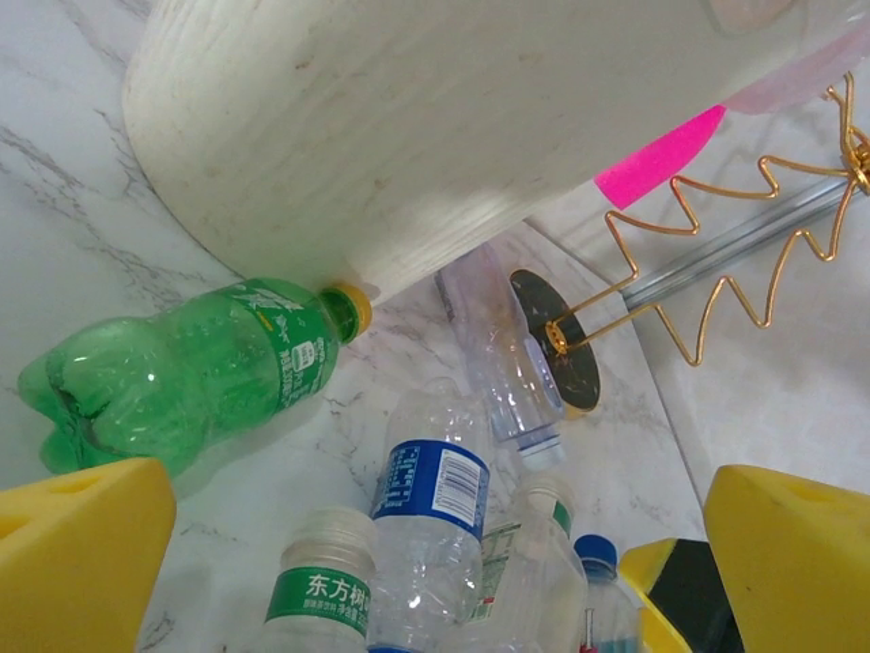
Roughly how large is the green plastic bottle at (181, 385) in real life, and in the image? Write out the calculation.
Real size ≈ 14.1 cm
Endpoints: (54, 422), (355, 336)
Size in pixels = sqrt((355 - 54)^2 + (422 - 336)^2) = 313 px
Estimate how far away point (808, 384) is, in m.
0.656
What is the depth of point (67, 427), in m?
0.172
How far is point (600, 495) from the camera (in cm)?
48.2
